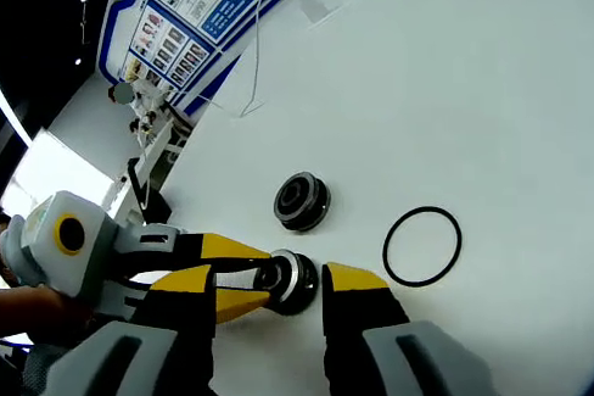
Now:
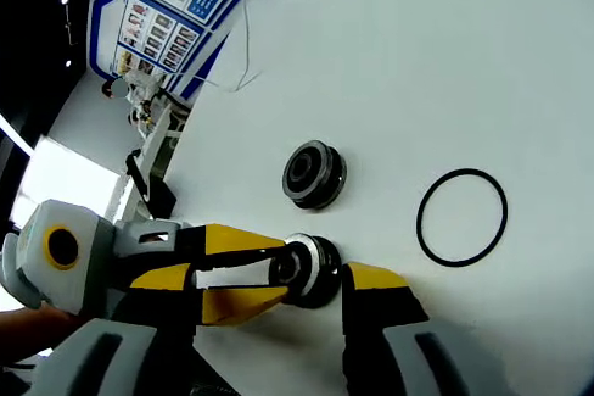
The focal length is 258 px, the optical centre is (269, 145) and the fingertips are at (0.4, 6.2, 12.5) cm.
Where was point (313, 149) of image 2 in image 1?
[303, 179]
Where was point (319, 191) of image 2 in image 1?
[304, 216]
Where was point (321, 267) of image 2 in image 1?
[299, 279]
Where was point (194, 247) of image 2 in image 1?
[190, 251]
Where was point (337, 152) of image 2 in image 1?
[324, 184]
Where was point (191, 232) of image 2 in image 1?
[189, 237]
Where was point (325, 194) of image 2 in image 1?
[309, 219]
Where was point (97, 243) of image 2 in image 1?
[101, 236]
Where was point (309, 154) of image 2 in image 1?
[299, 183]
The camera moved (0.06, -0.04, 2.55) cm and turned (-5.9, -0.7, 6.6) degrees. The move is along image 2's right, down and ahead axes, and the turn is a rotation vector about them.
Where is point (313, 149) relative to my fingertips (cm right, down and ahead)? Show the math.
Same point in image 1: (303, 179)
Lens distortion: small
Corrected for the turn = (303, 179) rotated by (5.9, 0.7, -6.6) degrees = (308, 148)
Shift in x = 308 - 313 = -5 px, too small to triangulate
Depth by eye: about 16.4 cm
Right of the camera = (x - centre x) * depth / focal length = (313 - 269) * 16.4 / 258 = 2.8 cm
Down from the camera = (y - centre y) * depth / focal length = (149 - 145) * 16.4 / 258 = 0.3 cm
Offset = (right, down, depth) - fingertips = (2.8, 0.3, 16.4) - (0.4, 6.2, 12.5) = (2.4, -5.9, 3.9) cm
Would closing now pinch that exact spot? no
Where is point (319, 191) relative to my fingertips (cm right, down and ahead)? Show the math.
Same point in image 1: (304, 216)
Lens distortion: small
Corrected for the turn = (304, 216) rotated by (5.9, 0.7, -6.6) degrees = (313, 184)
Shift in y = 184 - 191 = -7 px, too small to triangulate
Depth by eye: about 15.0 cm
Right of the camera = (x - centre x) * depth / focal length = (319 - 269) * 15.0 / 258 = 2.9 cm
Down from the camera = (y - centre y) * depth / focal length = (191 - 145) * 15.0 / 258 = 2.7 cm
Offset = (right, down, depth) - fingertips = (2.9, 2.7, 15.0) - (0.4, 6.2, 12.5) = (2.5, -3.5, 2.5) cm
Would closing now pinch that exact spot? no
